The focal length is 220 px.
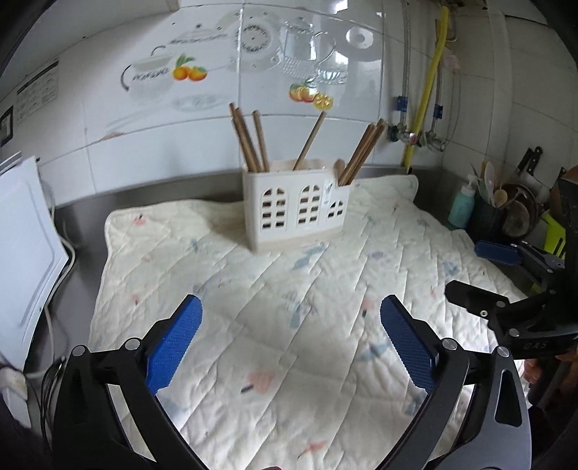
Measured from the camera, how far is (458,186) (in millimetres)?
551

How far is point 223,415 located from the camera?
15.3 centimetres

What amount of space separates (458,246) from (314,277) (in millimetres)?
355

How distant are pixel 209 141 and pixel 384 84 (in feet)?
1.382

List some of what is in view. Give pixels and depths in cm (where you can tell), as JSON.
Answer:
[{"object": "white appliance", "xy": [21, 246]}, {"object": "white plastic utensil holder", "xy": [296, 208], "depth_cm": 35.6}, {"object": "quilted cloth", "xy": [274, 289], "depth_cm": 30.8}, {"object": "teal pump bottle", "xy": [462, 206], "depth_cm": 48.1}]

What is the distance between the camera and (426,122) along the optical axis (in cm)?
47.4

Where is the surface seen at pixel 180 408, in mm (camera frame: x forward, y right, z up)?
(149, -110, -174)

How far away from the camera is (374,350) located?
0.224m

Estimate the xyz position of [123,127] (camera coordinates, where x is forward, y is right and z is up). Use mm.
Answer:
(292, -314, 199)

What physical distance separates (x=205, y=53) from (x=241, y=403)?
51.1cm

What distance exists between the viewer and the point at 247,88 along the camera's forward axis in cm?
34.3

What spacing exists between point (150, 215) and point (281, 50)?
405mm

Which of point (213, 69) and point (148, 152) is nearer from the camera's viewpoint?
point (213, 69)

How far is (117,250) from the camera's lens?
0.344 m

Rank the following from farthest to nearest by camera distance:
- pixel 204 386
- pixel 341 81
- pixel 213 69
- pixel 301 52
pixel 341 81 → pixel 301 52 → pixel 213 69 → pixel 204 386

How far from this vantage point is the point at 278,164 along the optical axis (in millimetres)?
370

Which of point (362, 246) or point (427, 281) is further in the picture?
point (362, 246)

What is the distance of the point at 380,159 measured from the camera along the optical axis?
0.524m
